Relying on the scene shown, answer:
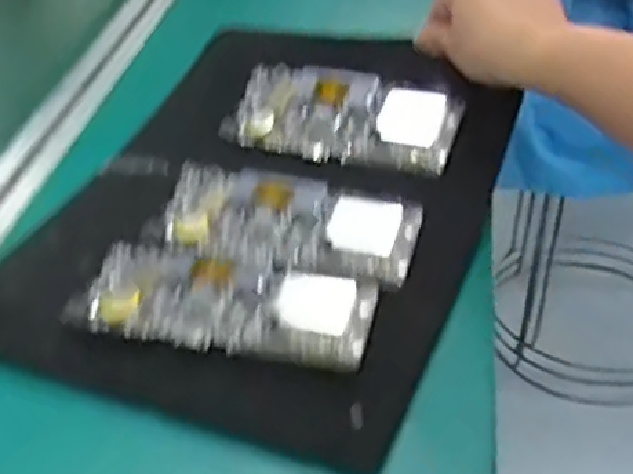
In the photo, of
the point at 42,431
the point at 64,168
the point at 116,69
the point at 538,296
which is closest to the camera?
the point at 42,431

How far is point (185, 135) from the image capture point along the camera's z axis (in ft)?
1.920

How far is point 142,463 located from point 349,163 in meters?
0.238

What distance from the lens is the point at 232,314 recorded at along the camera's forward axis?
0.456 metres

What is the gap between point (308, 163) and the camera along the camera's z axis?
1.847 feet

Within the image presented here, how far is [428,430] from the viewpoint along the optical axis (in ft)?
1.367

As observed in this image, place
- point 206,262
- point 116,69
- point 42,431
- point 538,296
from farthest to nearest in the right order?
point 538,296 → point 116,69 → point 206,262 → point 42,431

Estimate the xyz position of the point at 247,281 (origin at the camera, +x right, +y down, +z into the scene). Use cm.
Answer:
(-3.7, 2.4, 47.9)

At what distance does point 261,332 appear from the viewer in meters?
0.443

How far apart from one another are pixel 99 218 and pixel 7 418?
15.3 centimetres

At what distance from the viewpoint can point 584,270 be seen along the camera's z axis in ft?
4.852

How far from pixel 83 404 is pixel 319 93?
27.2 centimetres

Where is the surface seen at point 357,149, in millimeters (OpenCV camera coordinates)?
(26, -55, 559)

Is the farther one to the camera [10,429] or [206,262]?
[206,262]

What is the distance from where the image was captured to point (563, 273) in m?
1.410

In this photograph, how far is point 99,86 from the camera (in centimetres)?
66.7

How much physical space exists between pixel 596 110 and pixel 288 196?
0.182 metres

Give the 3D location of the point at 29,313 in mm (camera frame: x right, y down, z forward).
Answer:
(-150, 40, 461)

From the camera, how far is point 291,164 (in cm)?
55.9

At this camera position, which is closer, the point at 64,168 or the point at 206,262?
the point at 206,262

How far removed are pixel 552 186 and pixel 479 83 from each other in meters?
0.587

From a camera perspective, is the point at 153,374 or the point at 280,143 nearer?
the point at 153,374
